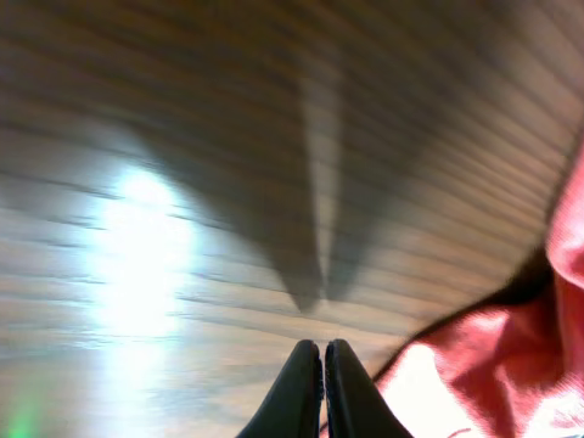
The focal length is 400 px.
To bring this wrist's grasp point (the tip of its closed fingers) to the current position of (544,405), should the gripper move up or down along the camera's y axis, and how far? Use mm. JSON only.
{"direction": "down", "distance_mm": 20}

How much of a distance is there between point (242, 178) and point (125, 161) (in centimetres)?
1.7

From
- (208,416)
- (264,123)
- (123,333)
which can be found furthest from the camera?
(208,416)

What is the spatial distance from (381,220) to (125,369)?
7.2 centimetres

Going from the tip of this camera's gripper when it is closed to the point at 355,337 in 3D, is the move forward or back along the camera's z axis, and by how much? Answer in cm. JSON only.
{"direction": "forward", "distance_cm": 2.2}

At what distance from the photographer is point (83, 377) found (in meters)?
0.098

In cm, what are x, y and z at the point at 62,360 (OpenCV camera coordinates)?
(-5.1, 3.2, 9.1)

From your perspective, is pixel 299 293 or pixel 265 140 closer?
pixel 265 140

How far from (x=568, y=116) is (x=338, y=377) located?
6.5 centimetres

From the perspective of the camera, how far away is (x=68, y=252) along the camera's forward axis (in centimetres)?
6.8

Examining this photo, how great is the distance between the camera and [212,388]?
0.120 meters

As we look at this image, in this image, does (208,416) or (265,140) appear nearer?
(265,140)

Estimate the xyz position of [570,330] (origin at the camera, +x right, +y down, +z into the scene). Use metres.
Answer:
(0.076, 0.031, 0.102)

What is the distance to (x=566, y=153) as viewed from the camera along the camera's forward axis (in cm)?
7.7

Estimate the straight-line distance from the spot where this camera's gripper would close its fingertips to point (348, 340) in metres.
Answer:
0.025

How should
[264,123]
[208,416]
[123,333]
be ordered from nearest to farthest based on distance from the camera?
1. [264,123]
2. [123,333]
3. [208,416]

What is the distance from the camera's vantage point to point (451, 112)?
6.3 cm

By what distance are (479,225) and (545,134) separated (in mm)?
25

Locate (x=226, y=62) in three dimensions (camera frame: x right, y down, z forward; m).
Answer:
(-0.008, -0.020, 0.051)

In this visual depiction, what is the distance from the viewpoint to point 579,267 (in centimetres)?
9.4

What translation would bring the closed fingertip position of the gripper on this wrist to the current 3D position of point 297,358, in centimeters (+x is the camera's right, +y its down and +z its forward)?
(-0.6, -0.6, -1.5)

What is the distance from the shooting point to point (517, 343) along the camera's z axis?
11.6 cm

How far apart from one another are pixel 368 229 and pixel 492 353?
7.1 centimetres

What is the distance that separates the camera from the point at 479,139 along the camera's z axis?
0.069 meters

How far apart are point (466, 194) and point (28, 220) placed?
0.078 meters

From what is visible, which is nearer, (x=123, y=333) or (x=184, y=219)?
(x=184, y=219)

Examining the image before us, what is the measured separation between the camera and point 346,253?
0.280 feet
